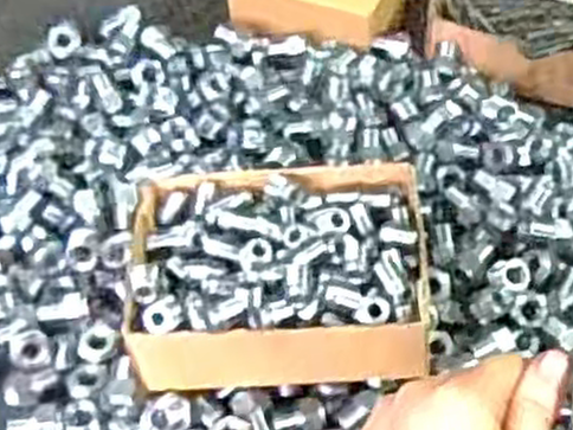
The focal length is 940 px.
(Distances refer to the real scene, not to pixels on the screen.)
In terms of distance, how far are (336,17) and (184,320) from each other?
324 mm

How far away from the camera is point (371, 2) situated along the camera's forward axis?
2.373 feet

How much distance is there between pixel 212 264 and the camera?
518 mm

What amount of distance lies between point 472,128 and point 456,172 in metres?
0.047

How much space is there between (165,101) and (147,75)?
0.034 meters

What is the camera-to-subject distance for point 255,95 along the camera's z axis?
689mm

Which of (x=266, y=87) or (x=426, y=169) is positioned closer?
(x=426, y=169)

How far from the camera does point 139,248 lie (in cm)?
53.7

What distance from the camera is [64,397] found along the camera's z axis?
0.526 metres

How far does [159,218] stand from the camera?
55.2cm

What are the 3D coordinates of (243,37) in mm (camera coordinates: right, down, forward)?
(-31, -134, 731)

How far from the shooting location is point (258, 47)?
2.377ft

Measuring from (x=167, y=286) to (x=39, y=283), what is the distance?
4.38 inches

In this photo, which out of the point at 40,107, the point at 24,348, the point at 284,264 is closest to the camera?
the point at 284,264

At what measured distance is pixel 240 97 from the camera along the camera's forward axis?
688 mm

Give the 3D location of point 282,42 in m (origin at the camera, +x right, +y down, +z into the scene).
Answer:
(-0.002, -0.127, 0.711)

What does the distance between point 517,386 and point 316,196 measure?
22.2 centimetres

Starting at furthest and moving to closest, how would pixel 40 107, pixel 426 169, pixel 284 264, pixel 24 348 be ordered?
pixel 40 107 → pixel 426 169 → pixel 24 348 → pixel 284 264

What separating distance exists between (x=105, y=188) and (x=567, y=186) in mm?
299

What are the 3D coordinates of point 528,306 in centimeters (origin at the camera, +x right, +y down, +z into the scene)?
(14.3, 5.4, 54.5)

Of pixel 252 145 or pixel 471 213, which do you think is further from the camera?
pixel 252 145

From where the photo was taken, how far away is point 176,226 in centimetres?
54.0

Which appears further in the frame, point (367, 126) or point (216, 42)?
point (216, 42)
